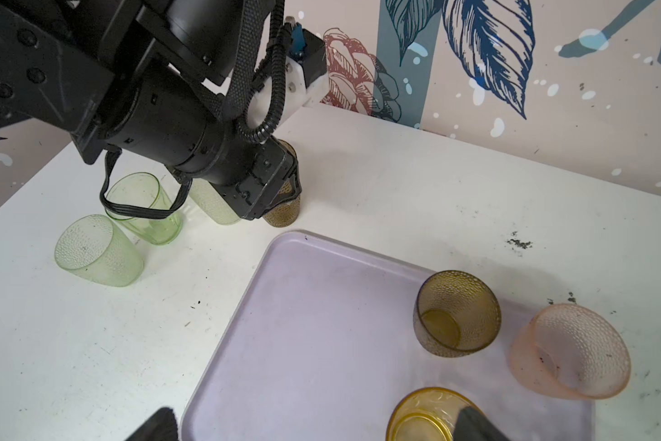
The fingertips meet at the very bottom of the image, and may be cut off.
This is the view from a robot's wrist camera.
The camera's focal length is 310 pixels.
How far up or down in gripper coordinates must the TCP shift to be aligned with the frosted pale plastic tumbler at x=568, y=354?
14.1 centimetres down.
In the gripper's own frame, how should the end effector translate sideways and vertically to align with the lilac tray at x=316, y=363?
0.3 centimetres right, 18.1 centimetres down.
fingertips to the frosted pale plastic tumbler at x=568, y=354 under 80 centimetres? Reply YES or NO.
YES.
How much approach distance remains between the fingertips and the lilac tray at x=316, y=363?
19.4 centimetres.
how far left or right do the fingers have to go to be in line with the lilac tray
0.3 centimetres right.
